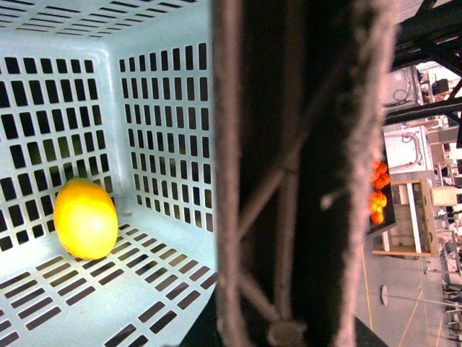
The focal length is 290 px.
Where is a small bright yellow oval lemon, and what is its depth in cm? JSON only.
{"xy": [85, 219], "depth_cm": 27.0}
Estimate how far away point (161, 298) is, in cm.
25.4
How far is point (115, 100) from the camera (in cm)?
31.8
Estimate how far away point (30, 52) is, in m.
0.249
